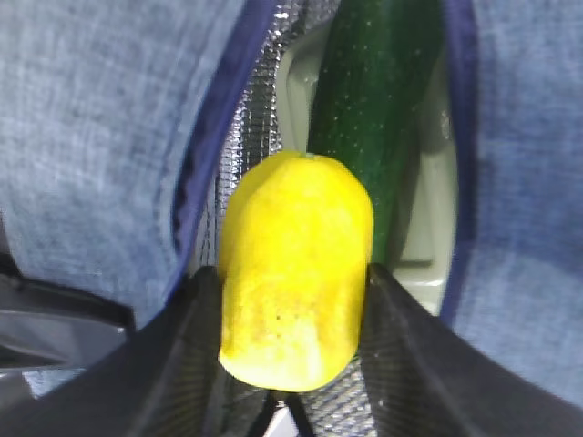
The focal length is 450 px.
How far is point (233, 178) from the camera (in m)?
0.376
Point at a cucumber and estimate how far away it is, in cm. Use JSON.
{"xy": [379, 50], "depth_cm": 13.8}
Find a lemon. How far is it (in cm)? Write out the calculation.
Location: (296, 241)
Edge pixels: (219, 261), (365, 282)
Apparent size = sqrt((365 - 219)^2 + (282 - 261)^2) = 148 px
Actual size ≈ 3.7 cm
Depth = focal length * actual size / apparent size = 450 * 3.7 / 148 = 11.2 cm
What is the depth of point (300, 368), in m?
0.111
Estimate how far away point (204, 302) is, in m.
0.097
